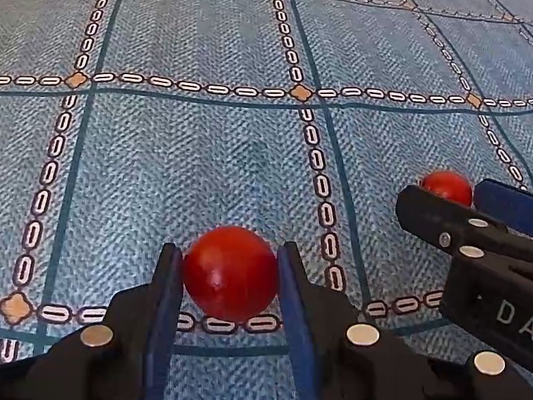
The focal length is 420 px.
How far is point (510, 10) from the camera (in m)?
0.364
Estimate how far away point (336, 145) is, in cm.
21.3
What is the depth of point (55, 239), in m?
0.158
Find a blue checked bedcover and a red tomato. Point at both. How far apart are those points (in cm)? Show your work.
Blue checked bedcover: pixel (41, 108), depth ≈ 20.6 cm
Red tomato: pixel (231, 275), depth ≈ 11.1 cm
Gap in the image plane ≈ 11.4 cm
Depth gap = 20.6 − 11.1 = 9.5 cm
Straight-line distance = √(gap in the image plane² + depth gap²) = √(11.4² + 9.5²) = 14.8 cm
